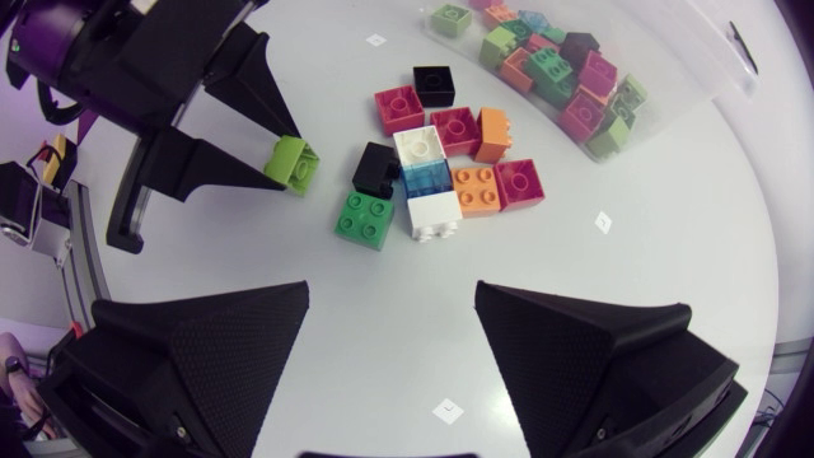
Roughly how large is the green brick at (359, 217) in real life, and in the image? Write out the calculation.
Real size: about 3.3 cm
Opposite edges: (341, 211), (388, 227)
Size in the image = sqrt((388 - 341)^2 + (227 - 211)^2) = 50 px
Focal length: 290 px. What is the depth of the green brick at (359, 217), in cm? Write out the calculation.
Depth = focal length * real size / size in the image = 290 * 3.3 / 50 = 19.1 cm
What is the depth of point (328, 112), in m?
0.239
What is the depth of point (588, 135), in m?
0.201
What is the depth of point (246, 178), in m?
0.146
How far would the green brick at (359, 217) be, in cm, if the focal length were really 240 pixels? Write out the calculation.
Depth = focal length * real size / size in the image = 240 * 3.3 / 50 = 15.8 cm
